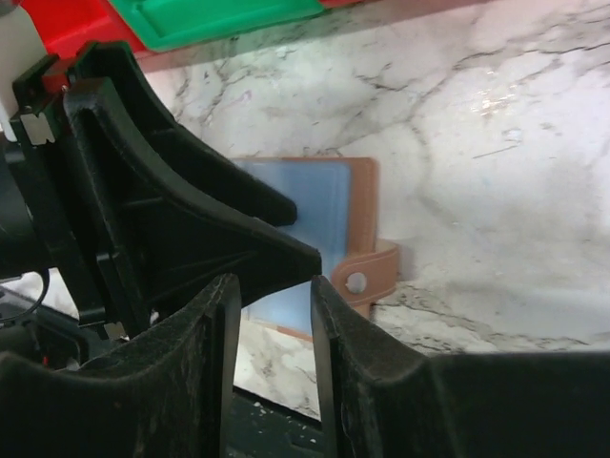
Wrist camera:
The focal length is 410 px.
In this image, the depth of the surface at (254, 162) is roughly 24.9 centimetres.
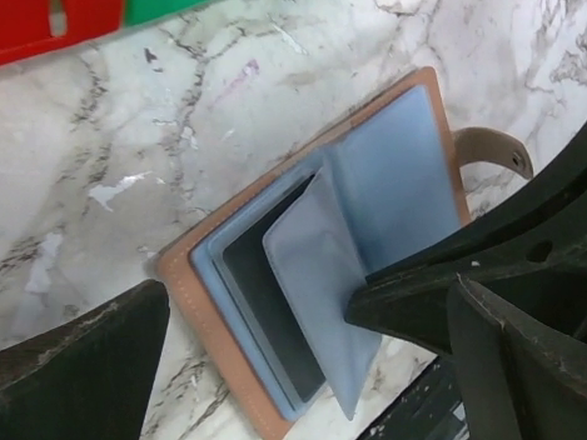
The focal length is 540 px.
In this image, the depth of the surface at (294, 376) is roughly 22.7 centimetres.
